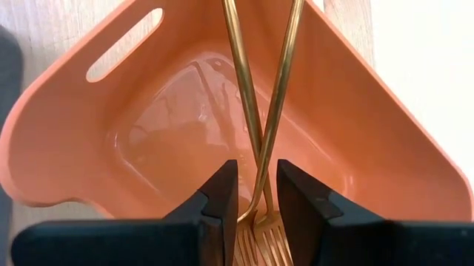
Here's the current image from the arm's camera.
Input: After going 1.1 inches forward, am I still short of the orange container seen at 149,148?
(A) No
(B) Yes
Output: (B) Yes
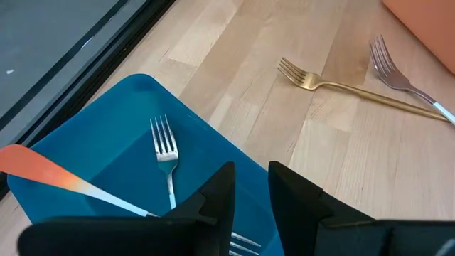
Input: After going 0.8 inches forward, am I still short of the orange-handled fork seen at 43,171?
(A) Yes
(B) No
Output: (A) Yes
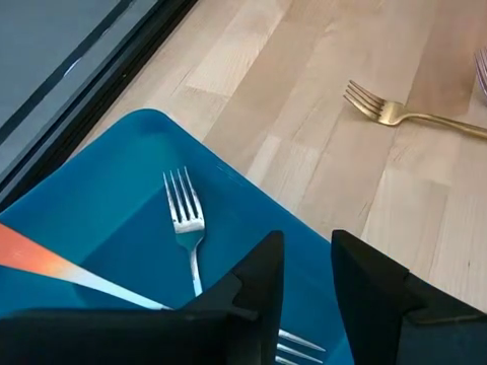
Input: After going 2.8 inches forward, am I still short of the orange-handled fork seen at 19,258?
(A) Yes
(B) No
Output: (B) No
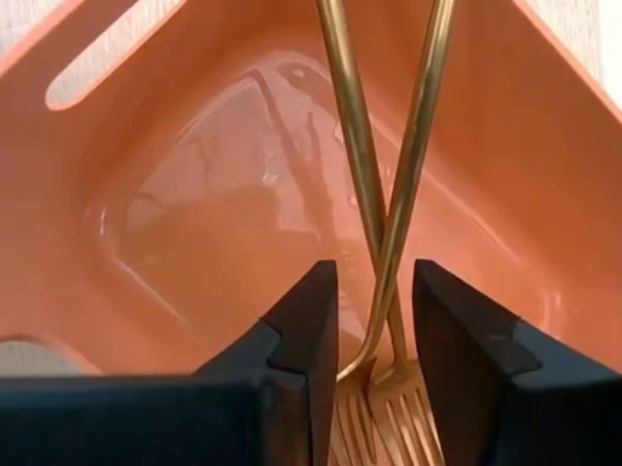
Input: After going 0.96 inches forward, am I still short of the orange container seen at 150,238?
(A) No
(B) Yes
Output: (B) Yes
